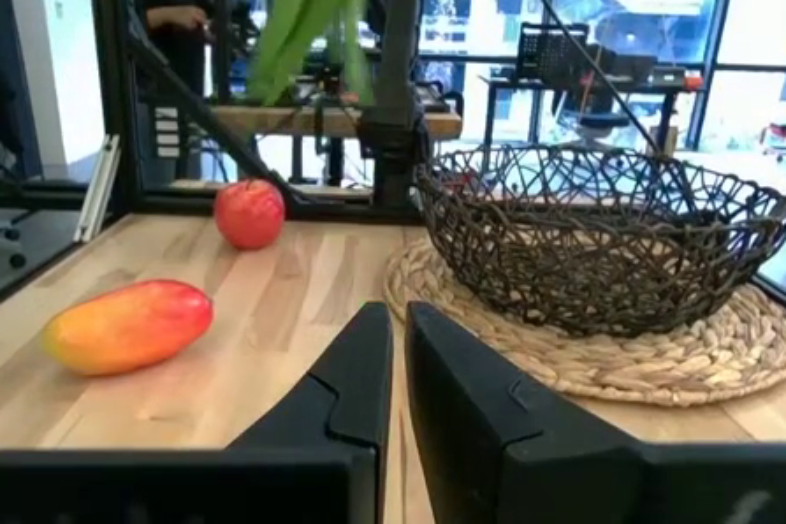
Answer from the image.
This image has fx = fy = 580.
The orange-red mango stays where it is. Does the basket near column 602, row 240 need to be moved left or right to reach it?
left
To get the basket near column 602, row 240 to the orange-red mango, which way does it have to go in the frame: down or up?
down
